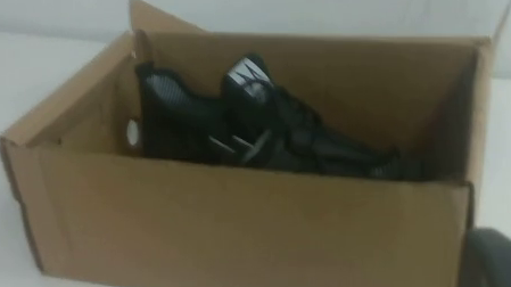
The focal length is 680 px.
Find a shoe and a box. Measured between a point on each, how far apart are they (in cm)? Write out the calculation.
Shoe: at (230, 123), depth ≈ 57.5 cm
Box: at (252, 231), depth ≈ 44.9 cm
Difference in the image plane ≈ 7.7 cm
Depth difference = 57.5 - 44.9 = 12.6 cm
Straight-line distance = sqrt(difference in the image plane^2 + depth difference^2) = sqrt(7.7^2 + 12.6^2) = 14.8 cm
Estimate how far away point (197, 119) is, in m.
0.58
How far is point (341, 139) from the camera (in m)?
0.57
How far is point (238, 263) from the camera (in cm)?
46.9
